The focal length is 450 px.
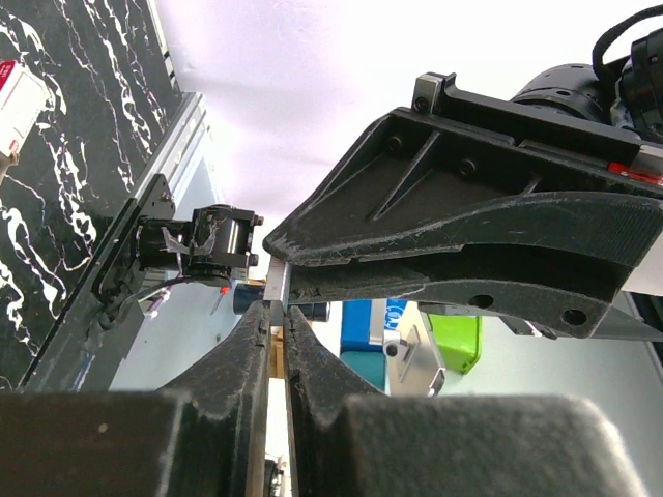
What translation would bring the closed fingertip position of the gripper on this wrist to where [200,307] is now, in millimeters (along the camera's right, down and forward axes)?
(-209, 82, 609)

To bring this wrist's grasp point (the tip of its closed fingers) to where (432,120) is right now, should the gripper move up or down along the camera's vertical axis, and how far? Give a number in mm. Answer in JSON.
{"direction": "up", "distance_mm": 68}

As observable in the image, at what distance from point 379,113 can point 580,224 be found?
58.5 centimetres

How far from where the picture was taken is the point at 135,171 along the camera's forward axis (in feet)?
1.682

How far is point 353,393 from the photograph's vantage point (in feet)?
0.253

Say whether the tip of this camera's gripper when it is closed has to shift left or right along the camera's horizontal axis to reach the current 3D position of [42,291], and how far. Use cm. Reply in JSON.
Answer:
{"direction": "left", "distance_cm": 23.1}

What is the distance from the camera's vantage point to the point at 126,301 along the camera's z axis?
0.490 meters

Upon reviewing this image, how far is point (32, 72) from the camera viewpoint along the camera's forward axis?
33.7cm

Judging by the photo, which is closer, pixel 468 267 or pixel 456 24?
pixel 468 267

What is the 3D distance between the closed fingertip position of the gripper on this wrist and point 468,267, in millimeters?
74

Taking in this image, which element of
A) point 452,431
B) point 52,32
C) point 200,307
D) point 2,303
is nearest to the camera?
point 452,431

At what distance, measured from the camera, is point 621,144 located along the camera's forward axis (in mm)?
159

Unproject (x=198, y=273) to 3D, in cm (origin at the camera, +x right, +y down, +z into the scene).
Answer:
(-14.9, 2.8, 48.7)

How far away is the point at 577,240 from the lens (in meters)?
0.155

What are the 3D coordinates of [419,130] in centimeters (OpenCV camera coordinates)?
(3.3, -4.5, 17.8)

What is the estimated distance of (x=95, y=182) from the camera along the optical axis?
432mm

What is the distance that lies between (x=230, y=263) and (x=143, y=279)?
0.136 meters

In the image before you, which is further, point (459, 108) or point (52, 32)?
point (52, 32)

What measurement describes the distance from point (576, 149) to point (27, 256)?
1.245 feet

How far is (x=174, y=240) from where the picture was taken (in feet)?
1.639

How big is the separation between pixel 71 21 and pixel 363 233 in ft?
1.287

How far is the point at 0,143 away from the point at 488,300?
0.321 meters

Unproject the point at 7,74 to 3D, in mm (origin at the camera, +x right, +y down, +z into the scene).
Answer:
(-229, -124, 292)

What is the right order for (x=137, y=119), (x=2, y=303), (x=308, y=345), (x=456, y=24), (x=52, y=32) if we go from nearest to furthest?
(x=308, y=345) < (x=2, y=303) < (x=52, y=32) < (x=137, y=119) < (x=456, y=24)

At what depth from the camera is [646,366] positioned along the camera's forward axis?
2.398 m

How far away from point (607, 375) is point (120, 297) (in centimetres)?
257.4

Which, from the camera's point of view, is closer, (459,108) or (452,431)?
(452,431)
